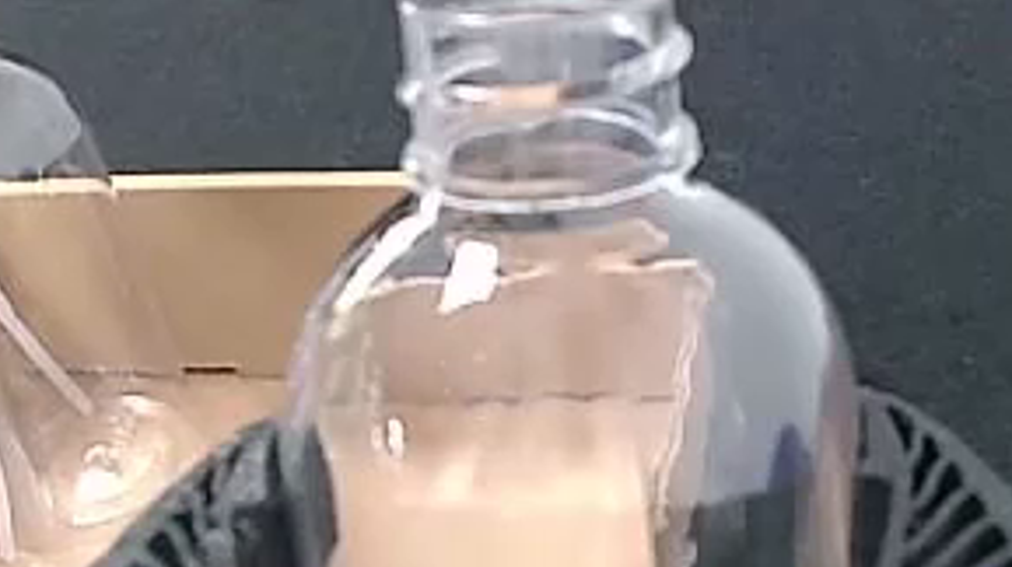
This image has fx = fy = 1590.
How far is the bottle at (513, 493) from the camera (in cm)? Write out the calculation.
Real span ≈ 4.0 cm
Opposite edges: (299, 493), (849, 493)
Span in pixels = 849 − 299 = 550 px
Distance = focal length × real span / span in pixels = 1590 × 4.0 / 550 = 11.6 cm
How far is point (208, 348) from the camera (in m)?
0.329
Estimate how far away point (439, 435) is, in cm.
11.2
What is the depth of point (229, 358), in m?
0.332
